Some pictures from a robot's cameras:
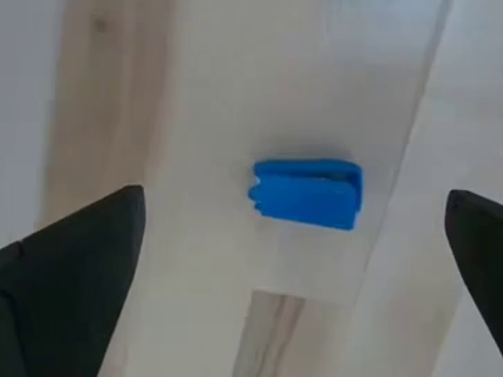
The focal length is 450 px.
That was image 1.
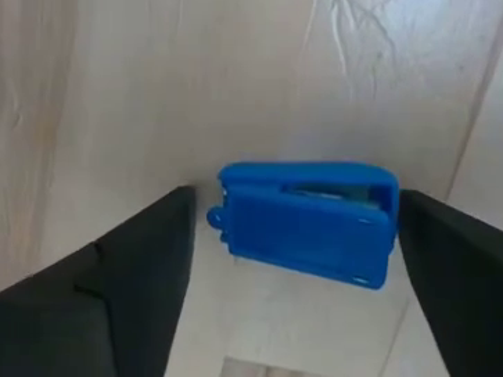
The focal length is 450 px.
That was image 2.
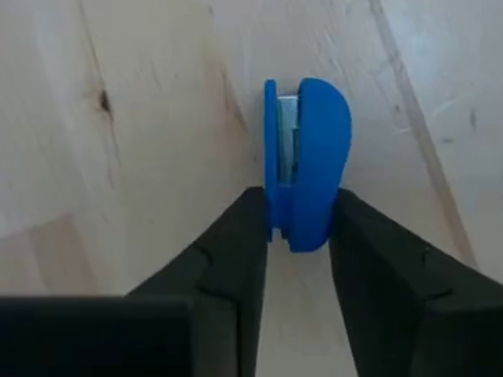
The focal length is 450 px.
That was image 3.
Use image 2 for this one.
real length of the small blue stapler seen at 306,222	3.7 cm
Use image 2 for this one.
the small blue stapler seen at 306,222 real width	2.4 cm
